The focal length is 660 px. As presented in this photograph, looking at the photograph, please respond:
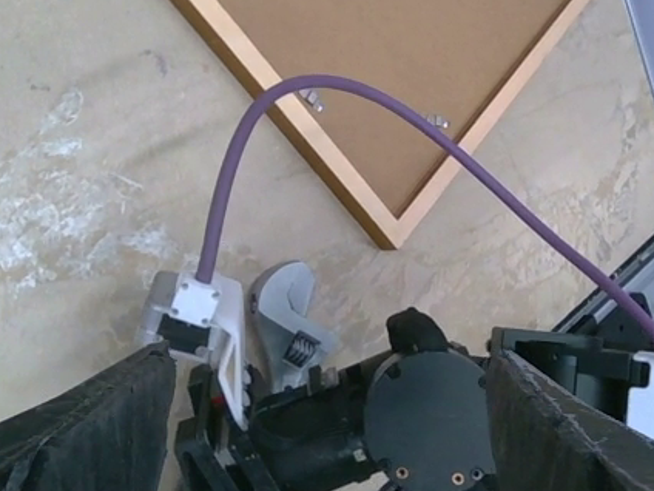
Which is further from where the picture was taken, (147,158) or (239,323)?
(147,158)

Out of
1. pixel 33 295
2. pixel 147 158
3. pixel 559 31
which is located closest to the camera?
pixel 33 295

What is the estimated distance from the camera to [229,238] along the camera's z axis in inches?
16.94

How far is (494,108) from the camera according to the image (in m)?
0.534

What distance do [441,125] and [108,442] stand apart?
1.459 feet

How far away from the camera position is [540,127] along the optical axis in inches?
22.97

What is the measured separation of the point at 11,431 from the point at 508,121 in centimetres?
52.7

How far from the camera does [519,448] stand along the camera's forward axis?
4.40 inches

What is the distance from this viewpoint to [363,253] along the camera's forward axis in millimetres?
484

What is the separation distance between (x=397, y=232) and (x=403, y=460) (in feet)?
0.791

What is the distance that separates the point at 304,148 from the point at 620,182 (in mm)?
363

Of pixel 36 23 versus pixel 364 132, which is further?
pixel 364 132

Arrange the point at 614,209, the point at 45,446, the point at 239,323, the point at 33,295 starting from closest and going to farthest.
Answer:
the point at 45,446 < the point at 239,323 < the point at 33,295 < the point at 614,209

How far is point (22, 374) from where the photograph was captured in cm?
36.8

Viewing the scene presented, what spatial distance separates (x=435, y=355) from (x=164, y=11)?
0.922 feet

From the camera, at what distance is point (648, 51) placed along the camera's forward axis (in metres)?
0.725

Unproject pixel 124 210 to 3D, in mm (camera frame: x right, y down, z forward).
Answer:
(-119, -20, 397)

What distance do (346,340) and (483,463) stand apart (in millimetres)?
226

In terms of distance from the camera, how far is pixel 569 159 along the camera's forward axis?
1.978 ft

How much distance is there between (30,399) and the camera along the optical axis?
370 mm

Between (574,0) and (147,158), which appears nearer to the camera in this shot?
(147,158)

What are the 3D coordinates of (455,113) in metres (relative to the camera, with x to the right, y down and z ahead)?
(0.104, -0.106, 0.527)

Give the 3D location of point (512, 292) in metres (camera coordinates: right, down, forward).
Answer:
(0.160, 0.040, 0.561)
